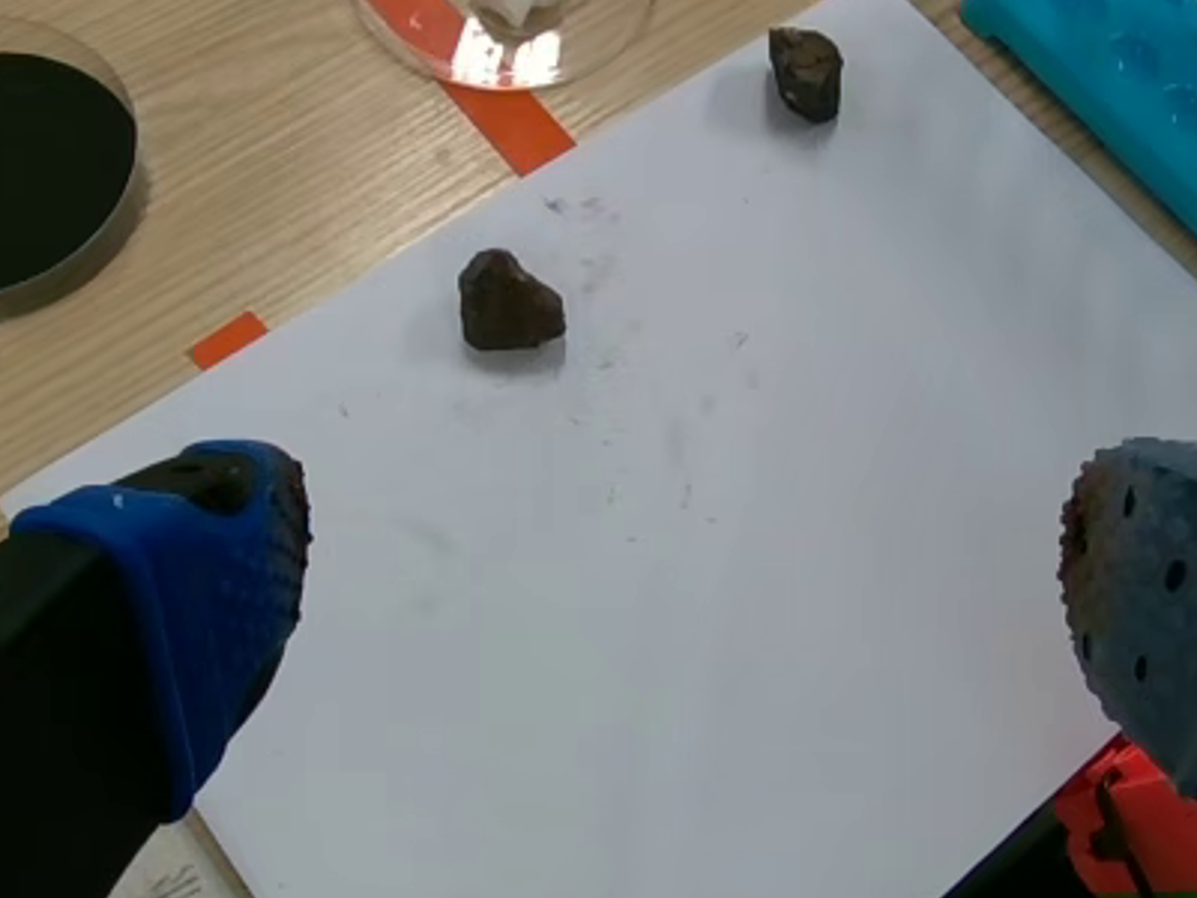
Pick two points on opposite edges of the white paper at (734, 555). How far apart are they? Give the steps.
True size ~ 21.1 cm
Endpoints: (497, 199), (953, 884)
Apparent size = sqrt((953 - 497)**2 + (884 - 199)**2) = 823 px
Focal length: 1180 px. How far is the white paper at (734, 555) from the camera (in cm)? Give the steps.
Depth = focal length * true size / apparent size = 1180 * 21.1 / 823 = 30.3 cm
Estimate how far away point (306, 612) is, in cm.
28.0
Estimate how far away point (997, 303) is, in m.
0.327
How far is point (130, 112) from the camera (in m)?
0.325
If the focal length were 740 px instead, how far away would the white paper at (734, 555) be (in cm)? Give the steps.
Depth = focal length * true size / apparent size = 740 * 21.1 / 823 = 19.0 cm
